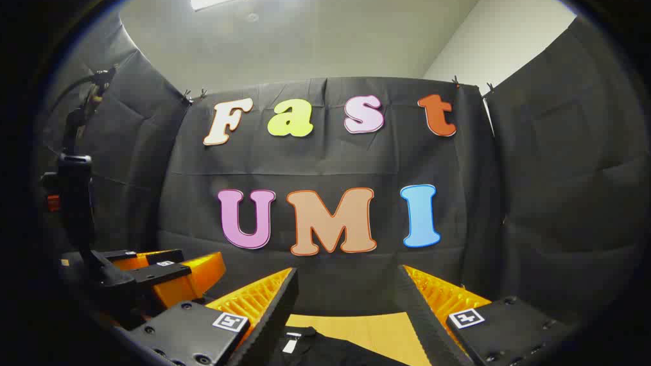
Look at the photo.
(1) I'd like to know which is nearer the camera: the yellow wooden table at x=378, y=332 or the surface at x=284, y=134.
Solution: the yellow wooden table at x=378, y=332
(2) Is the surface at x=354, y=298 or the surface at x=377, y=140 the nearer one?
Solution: the surface at x=354, y=298
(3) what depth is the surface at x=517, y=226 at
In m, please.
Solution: about 0.667 m
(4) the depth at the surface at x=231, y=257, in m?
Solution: about 0.825 m
